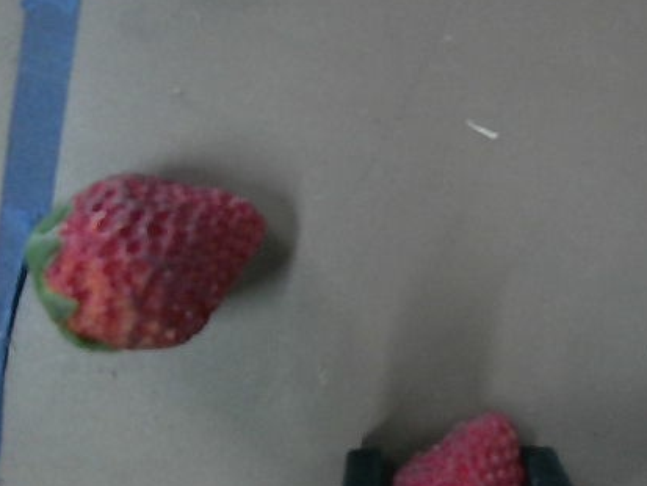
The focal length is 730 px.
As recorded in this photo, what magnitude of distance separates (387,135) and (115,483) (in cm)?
9.5

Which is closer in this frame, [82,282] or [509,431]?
[82,282]

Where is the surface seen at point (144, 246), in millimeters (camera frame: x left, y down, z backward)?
(29, 1, -124)

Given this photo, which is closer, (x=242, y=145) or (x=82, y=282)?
(x=82, y=282)

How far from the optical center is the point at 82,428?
0.160 metres

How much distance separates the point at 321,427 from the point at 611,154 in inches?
3.20

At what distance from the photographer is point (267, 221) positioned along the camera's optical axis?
14.7 centimetres

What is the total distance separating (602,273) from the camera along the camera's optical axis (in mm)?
141

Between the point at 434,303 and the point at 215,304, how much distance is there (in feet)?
0.143

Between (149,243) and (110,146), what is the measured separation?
0.033 m

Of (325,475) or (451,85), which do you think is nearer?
(451,85)

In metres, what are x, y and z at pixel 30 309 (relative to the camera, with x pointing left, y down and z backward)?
(0.060, 0.014, -0.156)

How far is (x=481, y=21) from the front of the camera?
13.4 cm

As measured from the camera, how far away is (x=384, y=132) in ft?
0.460

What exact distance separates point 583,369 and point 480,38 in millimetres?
70

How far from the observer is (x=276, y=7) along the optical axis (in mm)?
138

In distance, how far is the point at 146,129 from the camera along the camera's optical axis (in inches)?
5.73

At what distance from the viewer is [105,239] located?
123mm

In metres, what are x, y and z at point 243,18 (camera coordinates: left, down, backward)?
(0.015, -0.042, -0.139)

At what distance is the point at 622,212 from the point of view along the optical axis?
138 mm

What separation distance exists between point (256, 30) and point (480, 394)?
0.085m
